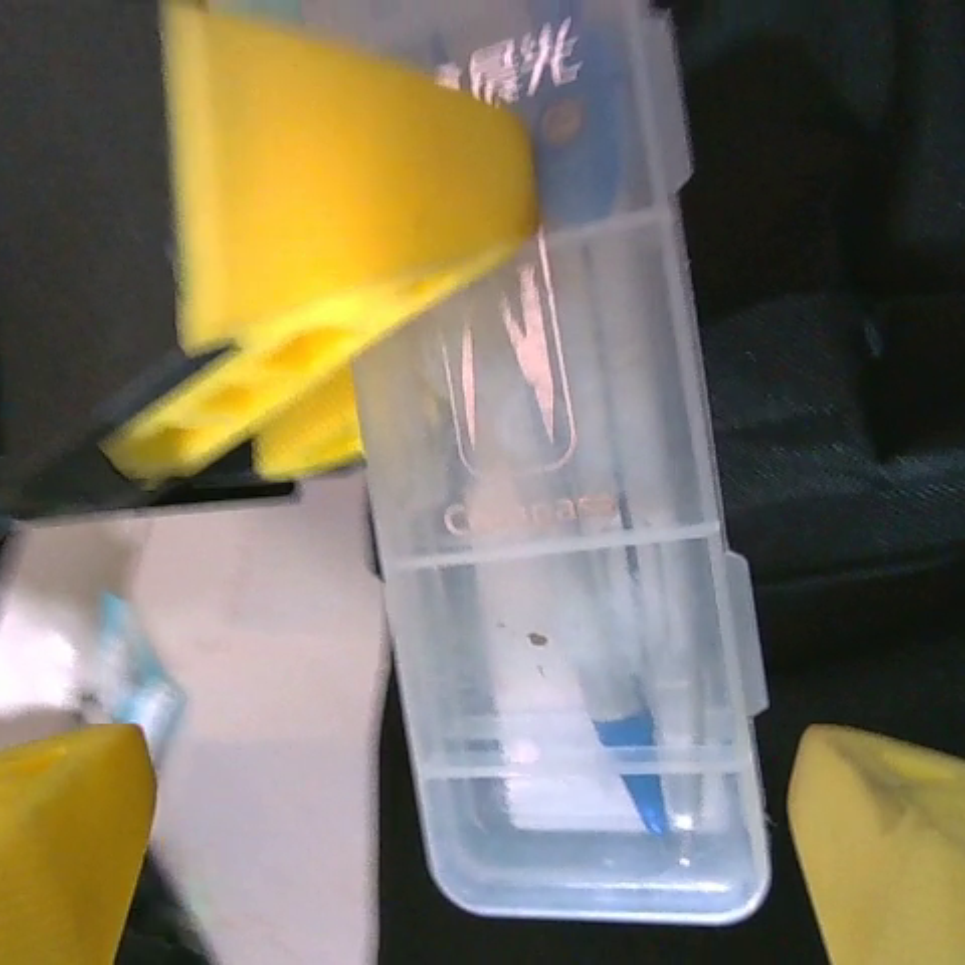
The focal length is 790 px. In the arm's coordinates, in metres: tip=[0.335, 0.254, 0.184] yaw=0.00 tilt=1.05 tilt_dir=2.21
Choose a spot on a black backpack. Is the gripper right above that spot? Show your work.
Black backpack: pixel (909, 403)
Where the gripper would land: (476, 765)
Error right in the picture: about 0.028 m
Error up in the picture: about 0.067 m
Picture right, in the arm's axes = (cos(yaw), sin(yaw)) = (cos(0.00), sin(0.00)) = (1.000, 0.000)
Picture up, in the arm's axes = (-sin(yaw), cos(yaw)) = (0.000, 1.000)
Move = error right * picture right + error up * picture up = 0.028 * (1.000, 0.000) + 0.067 * (0.000, 1.000) = (0.028, 0.067) m
Target = tip + move = (0.335, 0.254) + (0.028, 0.067) = (0.363, 0.321) m
Distance to move = sqrt(0.028^2 + 0.067^2) = 0.073 m
Lined up (within 0.02 m)? 0.073 >= 0.02, so no
